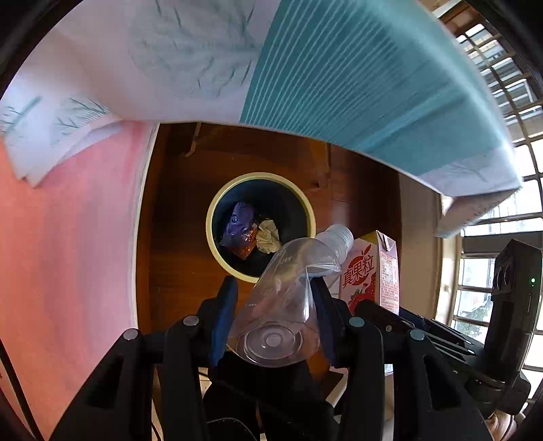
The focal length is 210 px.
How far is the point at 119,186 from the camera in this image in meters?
0.231

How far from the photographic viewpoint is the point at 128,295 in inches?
12.21

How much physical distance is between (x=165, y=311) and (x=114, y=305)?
383 mm

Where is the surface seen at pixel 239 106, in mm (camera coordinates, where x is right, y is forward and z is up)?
(-24, 142, 96)

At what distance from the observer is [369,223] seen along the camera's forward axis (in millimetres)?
808

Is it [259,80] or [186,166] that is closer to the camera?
[259,80]

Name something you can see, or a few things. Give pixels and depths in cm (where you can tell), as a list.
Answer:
- purple wrapper (238, 221): 58.9 cm
- clear crushed plastic bottle (288, 292)
- round trash bin (217, 251)

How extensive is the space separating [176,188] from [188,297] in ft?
1.161

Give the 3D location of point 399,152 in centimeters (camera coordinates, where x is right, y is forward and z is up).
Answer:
(13.3, 17.6, 8.0)

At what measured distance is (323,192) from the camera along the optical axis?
75.8cm

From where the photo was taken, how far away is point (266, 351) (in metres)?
0.099

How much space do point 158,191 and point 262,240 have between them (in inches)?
14.71

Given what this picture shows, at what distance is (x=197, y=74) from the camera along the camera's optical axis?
0.338 feet

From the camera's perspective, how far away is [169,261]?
60.1 cm

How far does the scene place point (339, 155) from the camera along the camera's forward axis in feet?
2.597

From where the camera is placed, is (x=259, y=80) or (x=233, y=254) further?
(x=233, y=254)

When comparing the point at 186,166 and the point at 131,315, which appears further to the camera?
the point at 186,166

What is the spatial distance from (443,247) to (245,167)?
73.0cm
